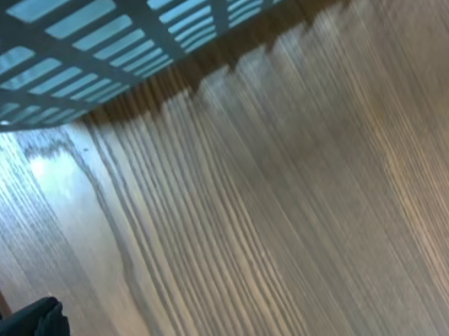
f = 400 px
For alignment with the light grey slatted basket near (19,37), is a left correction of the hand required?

Yes

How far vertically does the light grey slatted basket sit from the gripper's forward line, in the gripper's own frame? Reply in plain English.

From the hand camera's perspective, the light grey slatted basket is offset from the gripper centerline by 5.6cm up.

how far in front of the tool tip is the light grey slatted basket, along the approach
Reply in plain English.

Projected onto the approach axis, the distance from the fingertips to the light grey slatted basket comes to 7.4cm.

